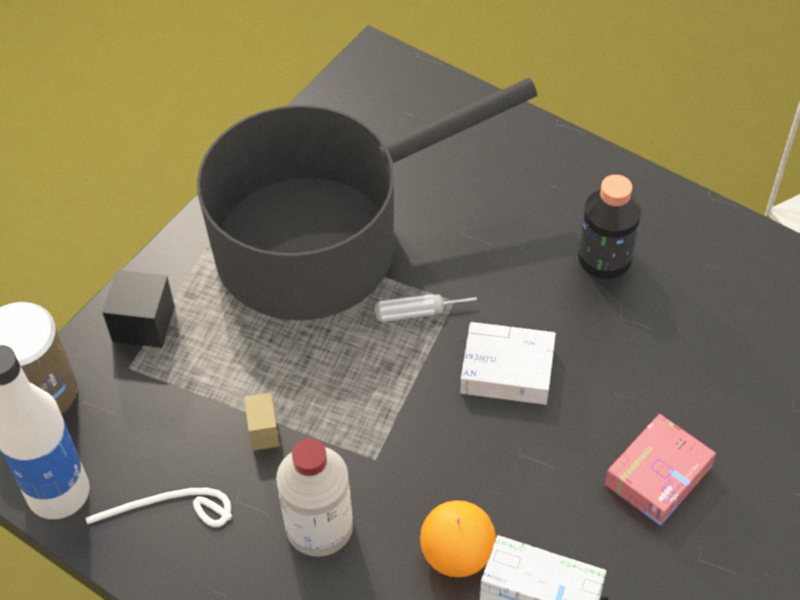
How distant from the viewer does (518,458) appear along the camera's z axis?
1355mm

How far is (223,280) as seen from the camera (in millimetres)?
1471

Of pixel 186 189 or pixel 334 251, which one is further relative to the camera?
pixel 186 189

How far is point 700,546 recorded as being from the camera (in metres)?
1.298

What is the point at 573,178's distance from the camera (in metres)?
1.560

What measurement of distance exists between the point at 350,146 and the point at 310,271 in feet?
0.596

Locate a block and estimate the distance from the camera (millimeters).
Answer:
[139,308], 1401 millimeters

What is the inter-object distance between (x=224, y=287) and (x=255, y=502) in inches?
10.17

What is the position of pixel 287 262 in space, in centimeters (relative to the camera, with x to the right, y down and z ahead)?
(-11.0, -3.7, 136.9)

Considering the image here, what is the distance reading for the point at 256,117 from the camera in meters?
1.470

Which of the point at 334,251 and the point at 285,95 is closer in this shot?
the point at 334,251

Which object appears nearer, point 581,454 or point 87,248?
point 581,454

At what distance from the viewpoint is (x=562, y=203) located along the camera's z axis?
1.539 meters

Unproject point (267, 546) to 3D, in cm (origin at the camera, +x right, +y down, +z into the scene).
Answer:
(-12.4, 23.0, 130.6)

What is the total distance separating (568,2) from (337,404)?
166.2 cm

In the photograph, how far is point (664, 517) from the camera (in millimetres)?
1303

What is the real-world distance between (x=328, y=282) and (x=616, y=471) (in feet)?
1.119

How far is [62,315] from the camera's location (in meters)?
2.411

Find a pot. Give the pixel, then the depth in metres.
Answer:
(313, 203), 1.540 metres
